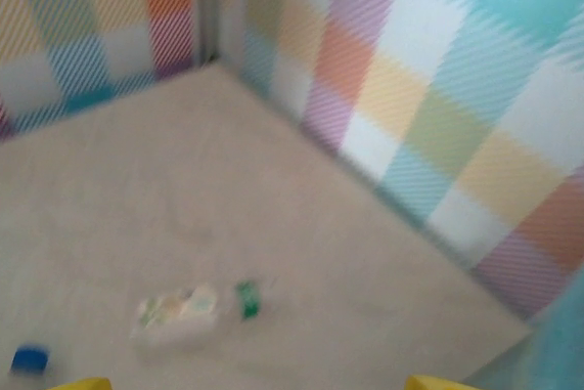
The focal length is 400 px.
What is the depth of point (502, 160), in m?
0.440
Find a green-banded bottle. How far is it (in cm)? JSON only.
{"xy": [190, 308], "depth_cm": 40.2}
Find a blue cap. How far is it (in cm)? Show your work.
Pixel: (28, 358)
Edge pixels: (28, 374), (31, 346)
Span in the image = √((31 − 28)² + (374 − 346)²) = 28 px
Real span ≈ 2.6 cm
Depth = focal length × real span ÷ span in the image = 400 × 2.6 ÷ 28 = 37.1 cm
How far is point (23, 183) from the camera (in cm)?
54.8
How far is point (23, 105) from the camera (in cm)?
63.5
